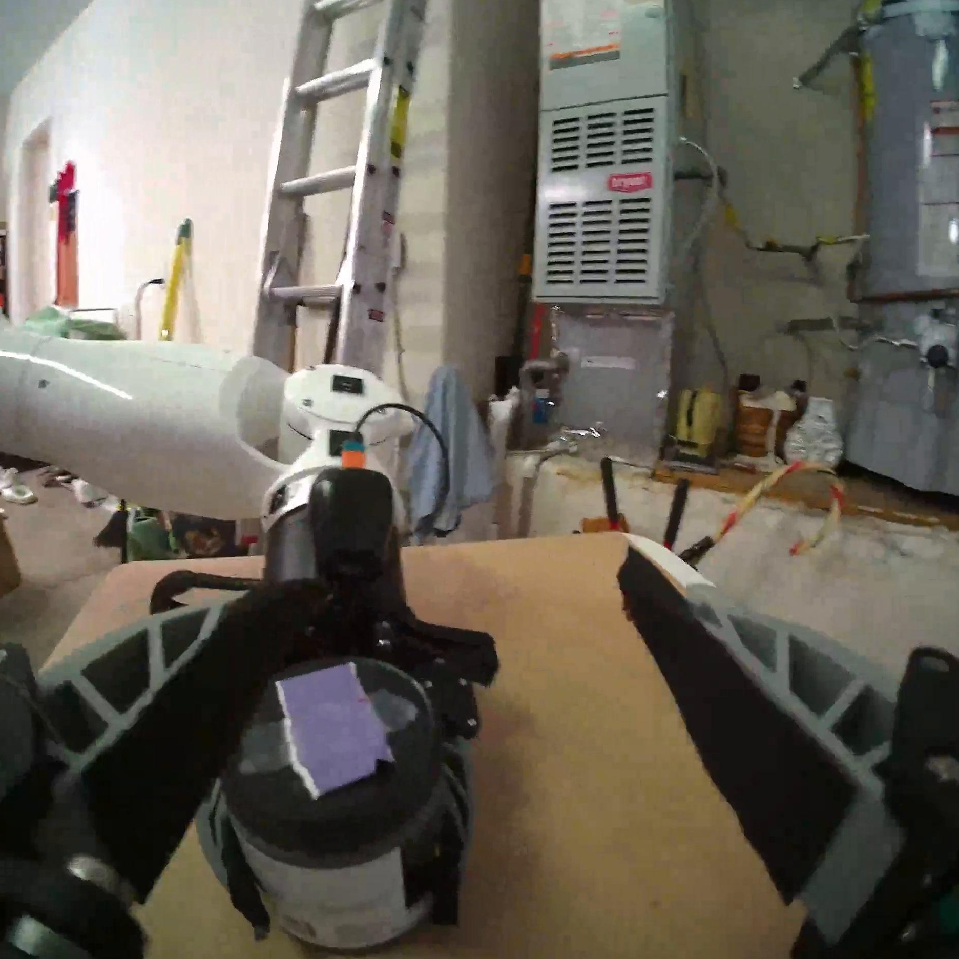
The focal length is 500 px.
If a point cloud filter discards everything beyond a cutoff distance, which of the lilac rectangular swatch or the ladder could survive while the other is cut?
The lilac rectangular swatch.

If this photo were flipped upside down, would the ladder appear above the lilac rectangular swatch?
No.

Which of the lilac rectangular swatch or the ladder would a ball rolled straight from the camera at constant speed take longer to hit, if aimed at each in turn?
The ladder.

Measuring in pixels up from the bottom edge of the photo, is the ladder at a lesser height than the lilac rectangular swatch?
No.

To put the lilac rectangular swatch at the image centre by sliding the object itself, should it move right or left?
Right.

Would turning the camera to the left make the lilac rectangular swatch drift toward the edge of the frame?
No.

